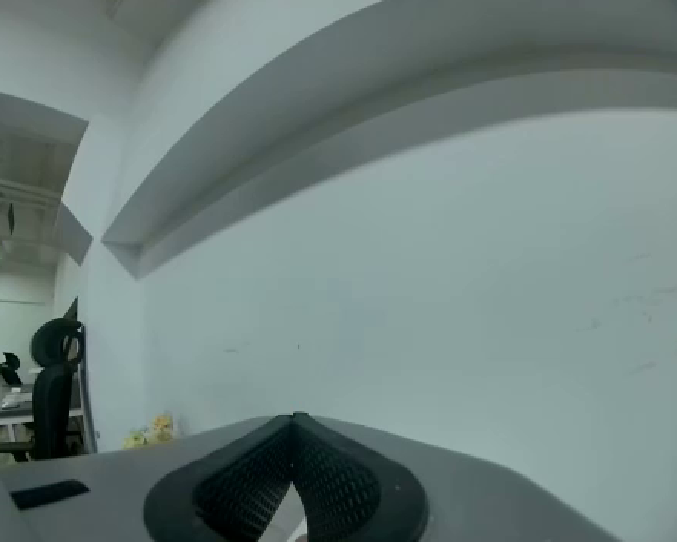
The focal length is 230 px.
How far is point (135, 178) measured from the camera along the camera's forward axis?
47.3 centimetres

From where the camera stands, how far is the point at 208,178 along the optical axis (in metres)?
0.523

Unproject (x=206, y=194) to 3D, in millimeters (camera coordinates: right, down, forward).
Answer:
(-351, -221, 561)

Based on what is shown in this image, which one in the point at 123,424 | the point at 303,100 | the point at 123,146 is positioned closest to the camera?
the point at 303,100

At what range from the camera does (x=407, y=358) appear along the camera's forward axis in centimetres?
30.5

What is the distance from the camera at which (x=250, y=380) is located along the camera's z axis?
1.318 feet

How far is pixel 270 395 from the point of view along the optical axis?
0.377 metres

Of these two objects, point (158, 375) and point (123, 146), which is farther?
point (123, 146)

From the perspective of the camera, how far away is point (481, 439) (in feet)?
0.797

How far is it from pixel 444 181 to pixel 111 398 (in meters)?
1.094

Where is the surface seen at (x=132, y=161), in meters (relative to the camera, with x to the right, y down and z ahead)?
(-0.613, -0.368, 0.525)

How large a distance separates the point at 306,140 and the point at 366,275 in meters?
0.306

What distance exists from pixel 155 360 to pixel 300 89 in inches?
32.59

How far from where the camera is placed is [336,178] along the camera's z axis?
0.403m

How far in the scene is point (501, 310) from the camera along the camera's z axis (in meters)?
0.272

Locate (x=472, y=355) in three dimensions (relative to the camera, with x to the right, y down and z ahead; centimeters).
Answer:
(17.5, 10.2, 27.5)

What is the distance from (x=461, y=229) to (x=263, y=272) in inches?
13.42

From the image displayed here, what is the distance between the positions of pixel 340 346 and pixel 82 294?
103.7cm

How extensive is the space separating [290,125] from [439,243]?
36.8 centimetres

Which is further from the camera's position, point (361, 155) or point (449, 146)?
point (361, 155)

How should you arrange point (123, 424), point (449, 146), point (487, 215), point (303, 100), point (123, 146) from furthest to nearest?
point (123, 146)
point (123, 424)
point (303, 100)
point (449, 146)
point (487, 215)

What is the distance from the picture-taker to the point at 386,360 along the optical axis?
12.45 inches

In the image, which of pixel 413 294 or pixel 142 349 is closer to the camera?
pixel 413 294
